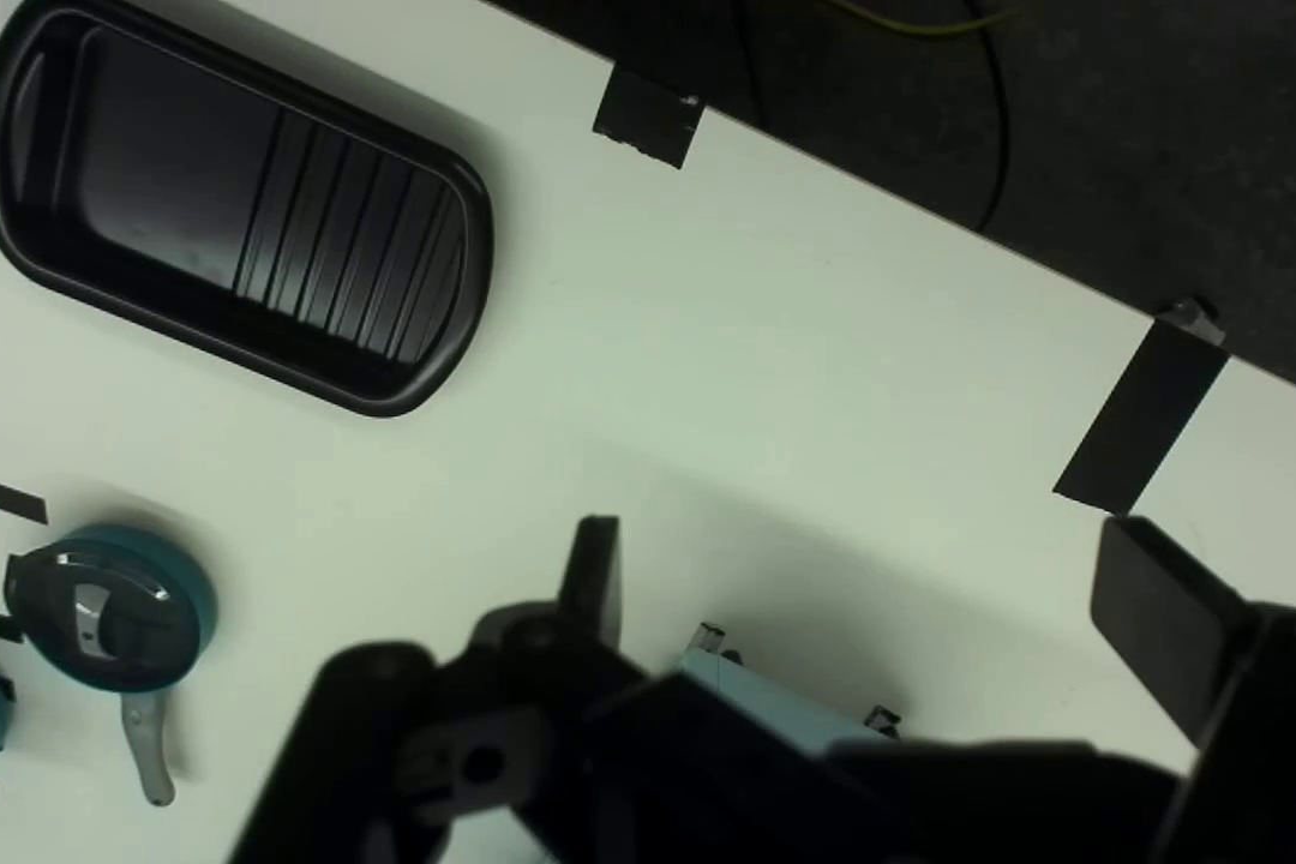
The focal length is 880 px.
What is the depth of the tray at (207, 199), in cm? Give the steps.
Actual size: about 15.1 cm
Edge pixels: (175, 337), (281, 74)
Apparent size = sqrt((281 - 175)^2 + (337 - 74)^2) = 284 px
Depth = focal length * actual size / apparent size = 880 * 15.1 / 284 = 46.8 cm
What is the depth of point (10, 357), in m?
0.51
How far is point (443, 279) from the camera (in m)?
0.47
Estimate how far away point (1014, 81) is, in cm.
116.7
